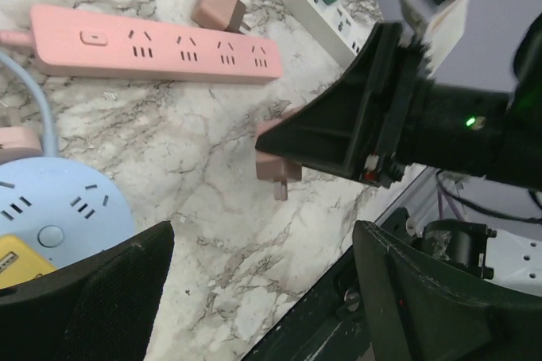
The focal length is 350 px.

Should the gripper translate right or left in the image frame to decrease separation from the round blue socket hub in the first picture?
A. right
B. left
B.
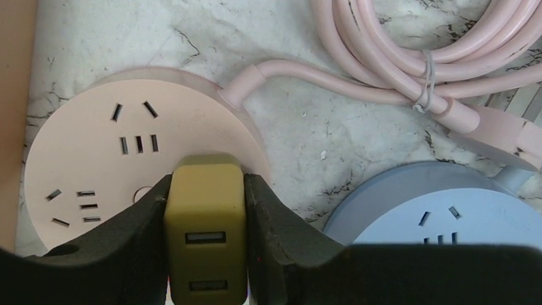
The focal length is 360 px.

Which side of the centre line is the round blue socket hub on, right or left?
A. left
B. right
B.
